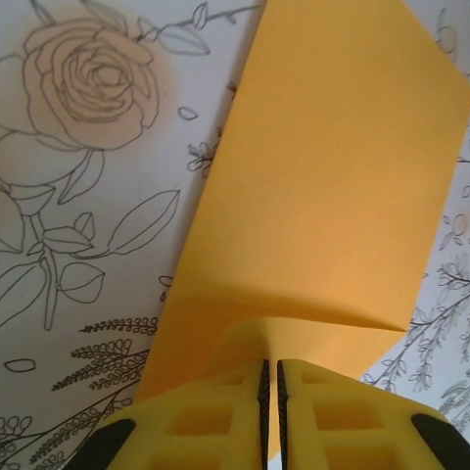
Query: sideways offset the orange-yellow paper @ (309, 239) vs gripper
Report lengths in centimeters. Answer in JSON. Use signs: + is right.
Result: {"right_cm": 1.1}
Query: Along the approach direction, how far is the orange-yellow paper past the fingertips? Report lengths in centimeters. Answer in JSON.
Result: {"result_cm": 3.1}
